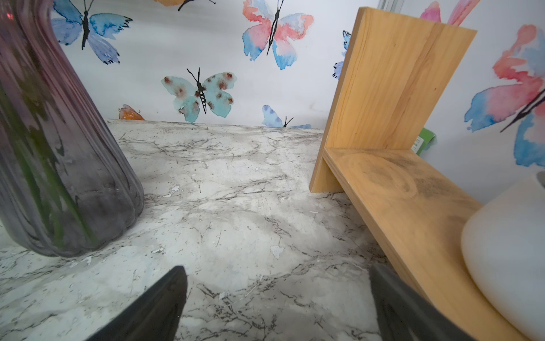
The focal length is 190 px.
[request] Of the surface at (279, 302) and the surface at (408, 289), which has the smaller depth?
[reply] Going with the surface at (408, 289).
[request] Given the surface at (322, 260) and the surface at (399, 134), return the one closer to the camera.
[reply] The surface at (322, 260) is closer.
[request] camera to the surface at (334, 282) distance pls
[reply] Roughly 20.2 cm.
[request] depth of the surface at (206, 305)
[reply] Approximately 17.0 cm.
[request] What is the distance between the surface at (399, 134) and the surface at (206, 305), measured point to point?
[reply] roughly 30.9 cm
[request] What's the camera depth reading for the surface at (461, 157)?
[reply] Estimated at 29.9 cm.
[request] Not the pixel distance, the real one: how far is the surface at (408, 289) from the surface at (334, 282)?
[reply] It's about 14.1 cm.
